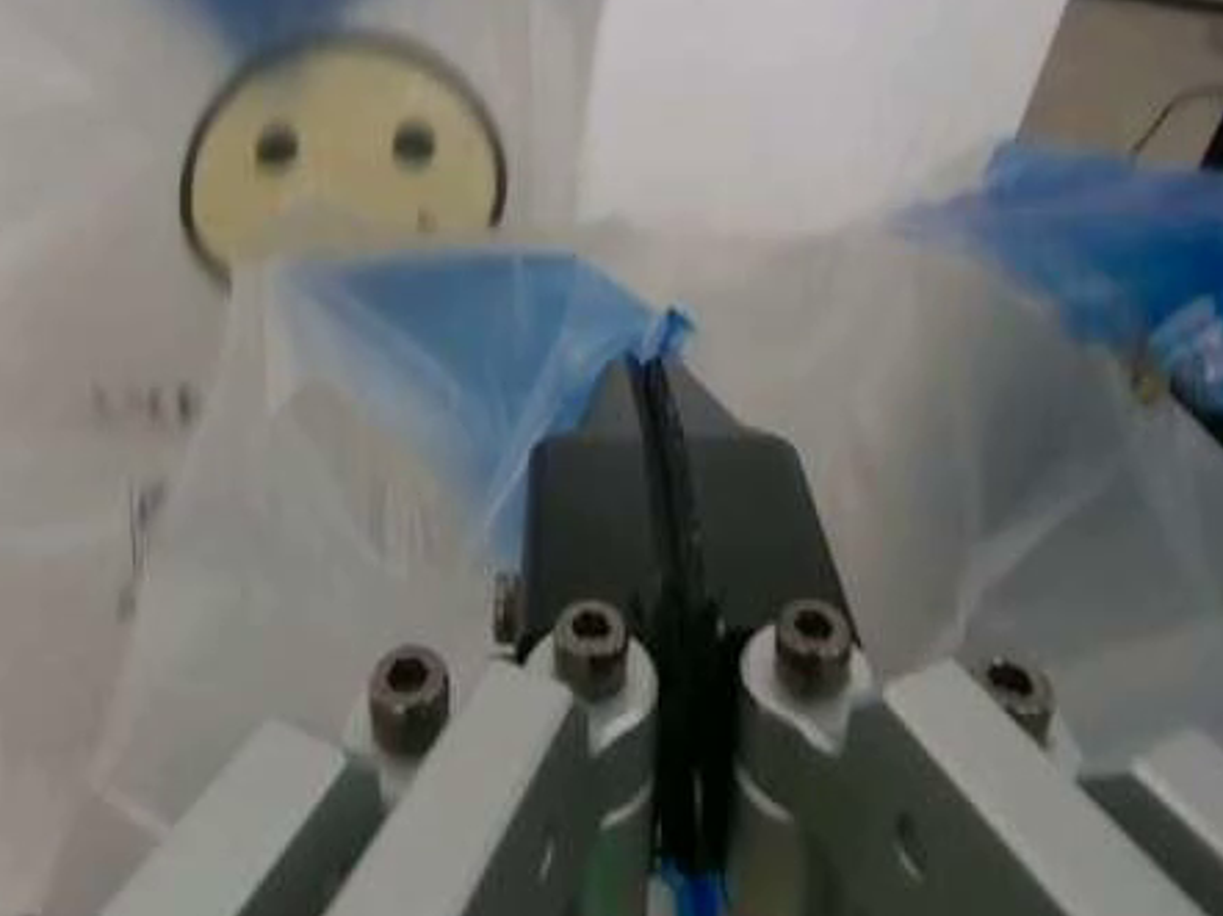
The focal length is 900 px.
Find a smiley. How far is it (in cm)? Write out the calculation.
Location: (355, 125)
Edges: (184, 175), (489, 118)
Span in pixels = √((489 - 184)² + (175 - 118)²) = 310 px
Real span ≈ 12.8 cm
Distance = focal length · real span / span in pixels = 900 · 12.8 / 310 = 37.2 cm
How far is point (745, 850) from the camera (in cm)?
9.5
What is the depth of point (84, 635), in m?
0.431
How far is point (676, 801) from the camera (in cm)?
10.4
